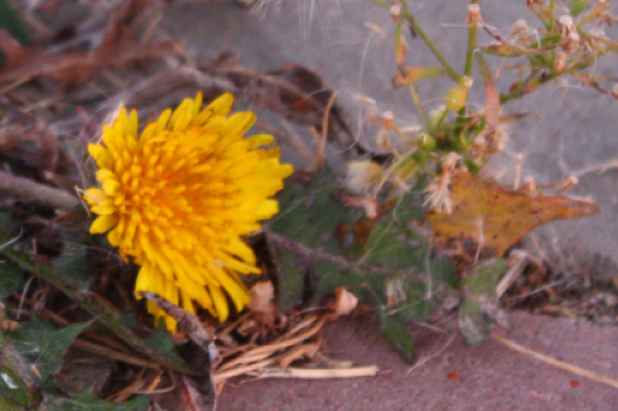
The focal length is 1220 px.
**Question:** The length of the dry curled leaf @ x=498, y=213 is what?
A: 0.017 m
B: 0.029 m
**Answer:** B: 0.029 m

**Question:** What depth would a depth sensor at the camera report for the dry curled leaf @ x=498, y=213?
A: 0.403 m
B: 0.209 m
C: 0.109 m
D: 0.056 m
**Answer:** B: 0.209 m

